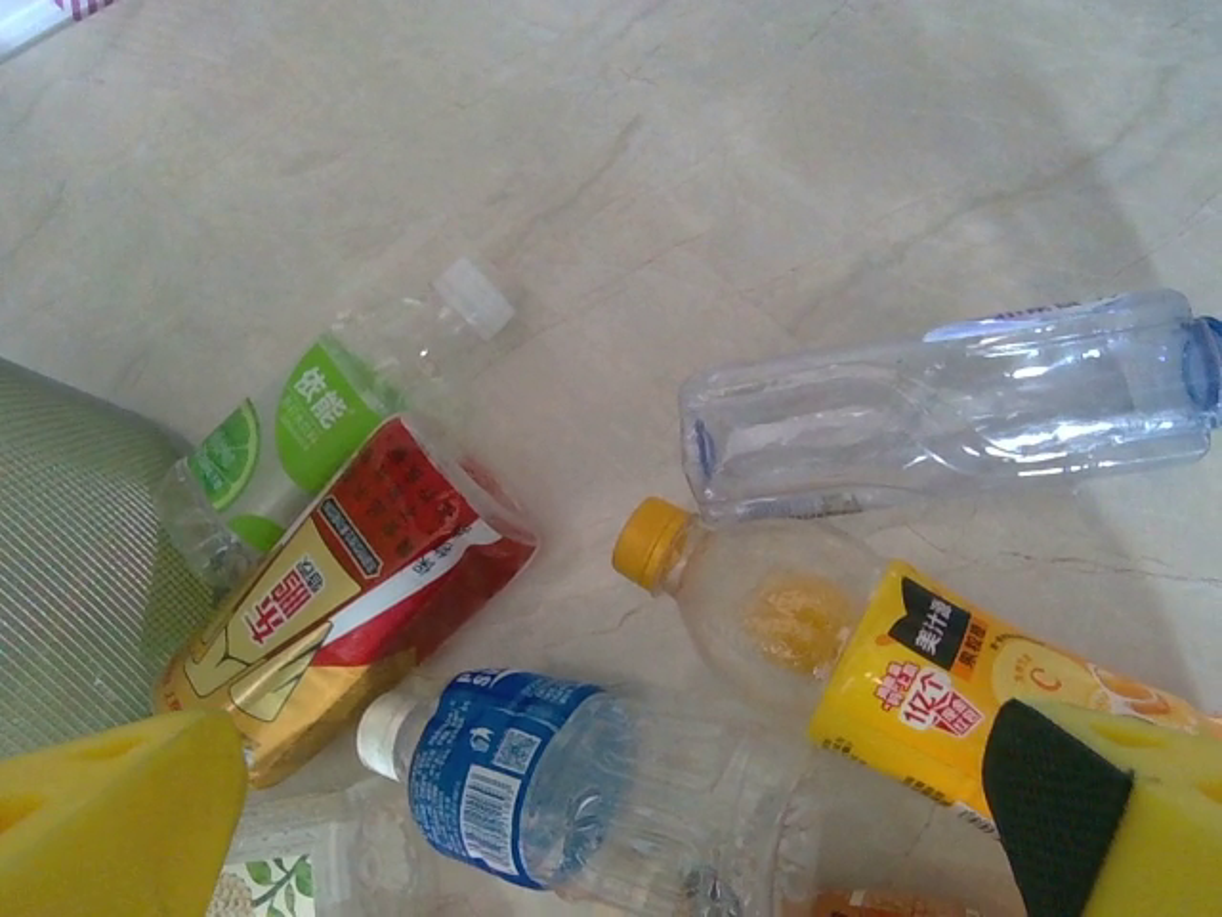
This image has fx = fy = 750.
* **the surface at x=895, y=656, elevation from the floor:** 62mm
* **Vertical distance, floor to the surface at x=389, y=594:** 62mm
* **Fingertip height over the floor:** 192mm
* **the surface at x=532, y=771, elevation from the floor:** 68mm
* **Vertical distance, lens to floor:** 287mm
